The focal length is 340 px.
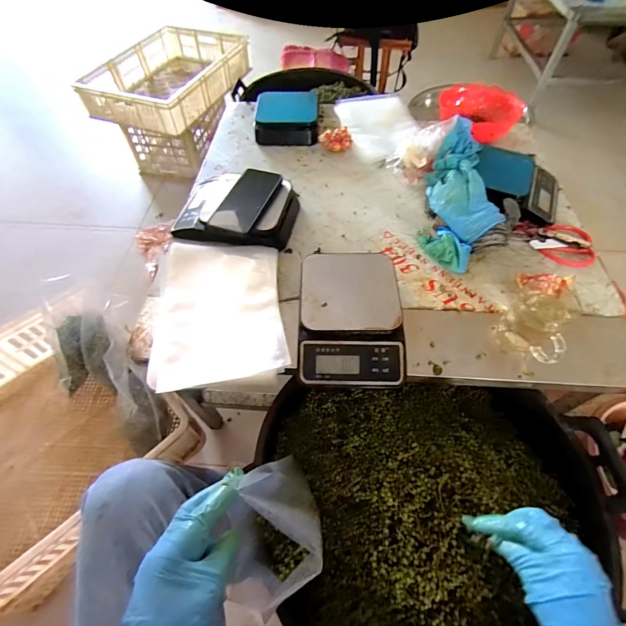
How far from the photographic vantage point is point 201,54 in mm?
1540

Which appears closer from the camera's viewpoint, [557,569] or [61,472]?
[557,569]

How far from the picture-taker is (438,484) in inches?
17.40

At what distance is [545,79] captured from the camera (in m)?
1.478

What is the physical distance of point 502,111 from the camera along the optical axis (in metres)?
0.824

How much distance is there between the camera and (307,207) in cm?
69.6

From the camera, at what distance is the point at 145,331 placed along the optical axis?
539 mm

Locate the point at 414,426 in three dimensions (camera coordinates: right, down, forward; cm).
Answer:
(15.2, 17.0, 51.2)

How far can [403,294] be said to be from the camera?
0.567 m

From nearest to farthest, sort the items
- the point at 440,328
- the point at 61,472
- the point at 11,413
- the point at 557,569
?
the point at 557,569, the point at 440,328, the point at 61,472, the point at 11,413

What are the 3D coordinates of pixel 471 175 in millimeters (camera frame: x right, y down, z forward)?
(286, -248, 617)

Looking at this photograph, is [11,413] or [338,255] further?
[11,413]

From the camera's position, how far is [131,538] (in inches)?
13.81

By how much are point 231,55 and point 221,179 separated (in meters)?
0.998

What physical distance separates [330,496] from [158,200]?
1.304 m

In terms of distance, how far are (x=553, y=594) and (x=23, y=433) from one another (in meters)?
0.848

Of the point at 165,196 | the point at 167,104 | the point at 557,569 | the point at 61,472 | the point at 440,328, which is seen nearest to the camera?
the point at 557,569

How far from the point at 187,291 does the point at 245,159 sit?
1.323ft

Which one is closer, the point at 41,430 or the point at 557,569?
the point at 557,569

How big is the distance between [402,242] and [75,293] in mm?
668

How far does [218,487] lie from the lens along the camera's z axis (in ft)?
1.084

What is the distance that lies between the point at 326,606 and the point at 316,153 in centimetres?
82.0

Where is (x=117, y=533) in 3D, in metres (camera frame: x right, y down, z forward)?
(-0.199, 0.224, 0.348)
